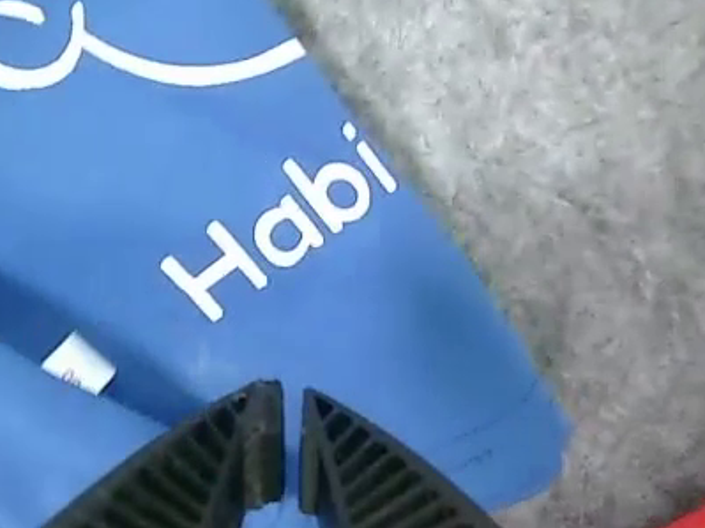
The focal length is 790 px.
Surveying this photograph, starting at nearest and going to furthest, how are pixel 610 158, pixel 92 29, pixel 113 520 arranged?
pixel 113 520 < pixel 92 29 < pixel 610 158

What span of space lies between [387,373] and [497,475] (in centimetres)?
3.9

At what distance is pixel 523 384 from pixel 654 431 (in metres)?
0.04

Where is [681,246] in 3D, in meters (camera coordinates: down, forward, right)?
(-0.005, 0.209, 0.085)

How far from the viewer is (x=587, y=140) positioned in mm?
200

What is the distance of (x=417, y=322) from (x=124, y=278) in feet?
0.24

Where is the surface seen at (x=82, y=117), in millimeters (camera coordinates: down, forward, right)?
(-33, 181, -61)

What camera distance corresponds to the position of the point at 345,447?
0.12 meters

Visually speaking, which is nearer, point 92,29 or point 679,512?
point 92,29

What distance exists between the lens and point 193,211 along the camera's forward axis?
0.19 meters

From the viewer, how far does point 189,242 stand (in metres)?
0.19

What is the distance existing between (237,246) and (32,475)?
71 mm

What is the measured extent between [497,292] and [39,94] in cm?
11.9

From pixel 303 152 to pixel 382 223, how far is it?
0.084 feet

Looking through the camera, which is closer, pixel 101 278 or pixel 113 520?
pixel 113 520

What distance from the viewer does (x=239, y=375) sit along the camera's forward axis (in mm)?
196

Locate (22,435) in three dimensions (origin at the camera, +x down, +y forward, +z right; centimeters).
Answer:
(4.0, 18.3, -7.6)

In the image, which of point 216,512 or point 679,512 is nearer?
point 216,512

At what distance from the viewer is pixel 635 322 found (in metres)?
0.21

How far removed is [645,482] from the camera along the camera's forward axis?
220 millimetres

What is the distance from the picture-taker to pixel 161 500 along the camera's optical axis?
0.330 ft

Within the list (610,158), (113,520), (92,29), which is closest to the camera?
(113,520)

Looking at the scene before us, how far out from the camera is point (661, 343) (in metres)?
0.21
